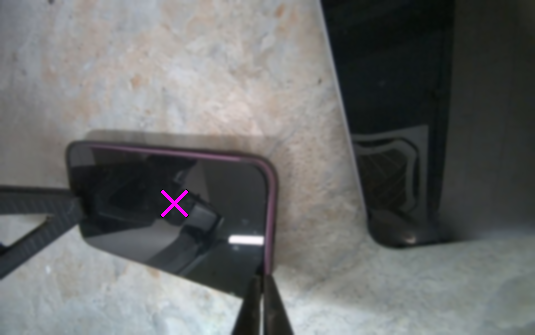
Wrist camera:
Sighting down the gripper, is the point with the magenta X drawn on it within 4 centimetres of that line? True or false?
False.
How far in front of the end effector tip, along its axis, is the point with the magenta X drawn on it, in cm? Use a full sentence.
The forward distance from the fingertips along the approach axis to the point with the magenta X drawn on it is 3.2 centimetres.
